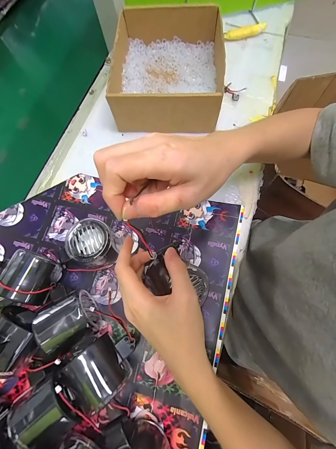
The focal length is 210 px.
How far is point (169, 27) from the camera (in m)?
0.331
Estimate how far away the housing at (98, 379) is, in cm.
23.5
